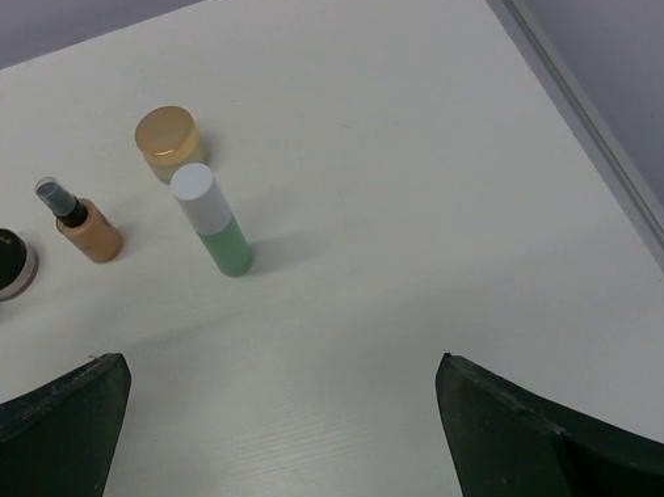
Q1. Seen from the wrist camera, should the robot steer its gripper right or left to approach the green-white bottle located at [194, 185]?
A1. left

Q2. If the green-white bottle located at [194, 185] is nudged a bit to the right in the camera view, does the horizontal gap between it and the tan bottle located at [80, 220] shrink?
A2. no

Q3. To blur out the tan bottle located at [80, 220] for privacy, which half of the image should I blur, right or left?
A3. left

